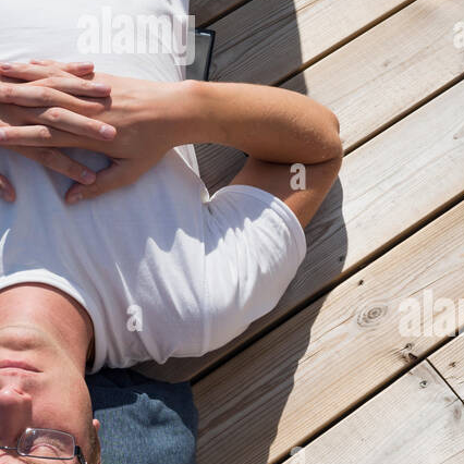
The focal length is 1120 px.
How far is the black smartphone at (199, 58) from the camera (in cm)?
190.3
